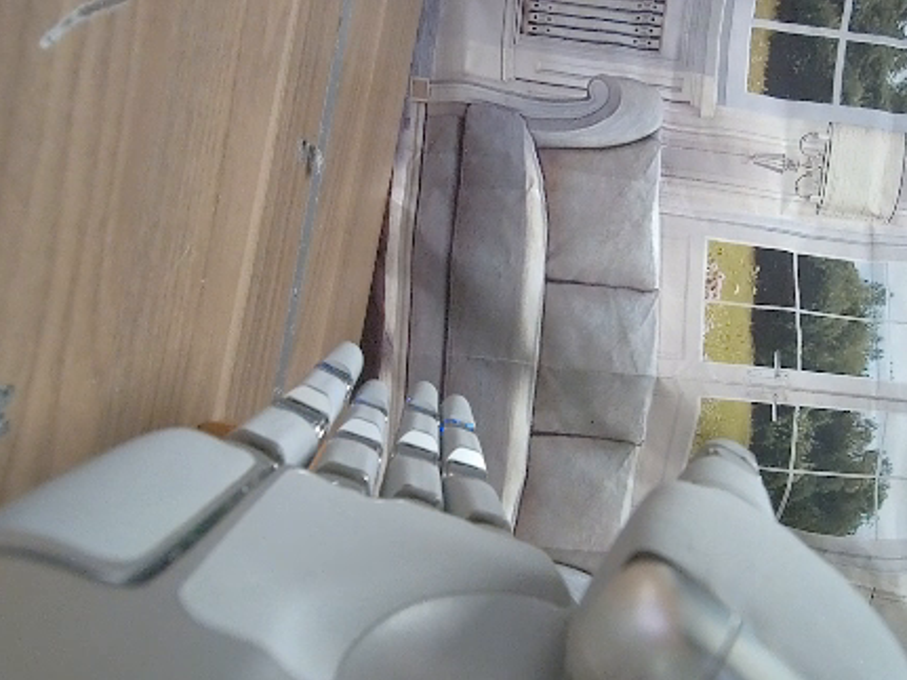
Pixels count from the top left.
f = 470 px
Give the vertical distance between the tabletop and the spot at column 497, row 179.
13 cm

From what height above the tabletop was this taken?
12 cm

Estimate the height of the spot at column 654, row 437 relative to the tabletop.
40 cm

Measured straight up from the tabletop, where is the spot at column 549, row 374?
25 cm

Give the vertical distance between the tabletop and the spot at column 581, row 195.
24 cm

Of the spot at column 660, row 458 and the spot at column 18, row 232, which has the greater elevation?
The spot at column 660, row 458

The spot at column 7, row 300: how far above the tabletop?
0 cm

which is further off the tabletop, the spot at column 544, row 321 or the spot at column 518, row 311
The spot at column 544, row 321

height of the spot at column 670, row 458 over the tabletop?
43 cm

